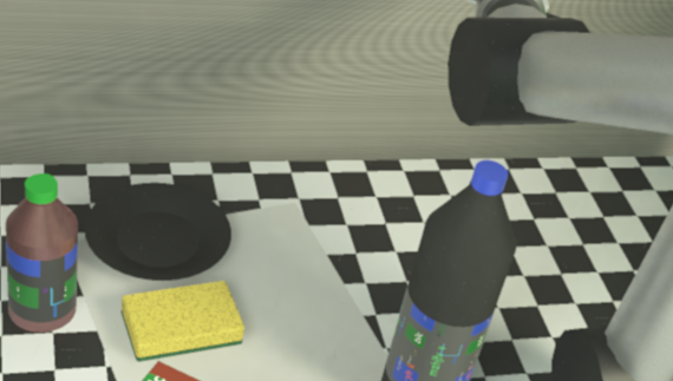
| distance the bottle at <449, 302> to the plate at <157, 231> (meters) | 0.42 |
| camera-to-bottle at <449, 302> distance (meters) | 1.06 |
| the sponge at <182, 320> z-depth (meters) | 1.21 |
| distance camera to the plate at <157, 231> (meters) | 1.33 |
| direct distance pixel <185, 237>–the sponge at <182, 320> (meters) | 0.15 |
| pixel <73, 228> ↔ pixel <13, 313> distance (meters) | 0.13 |
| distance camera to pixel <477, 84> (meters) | 1.12 |
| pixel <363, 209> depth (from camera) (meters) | 1.43 |
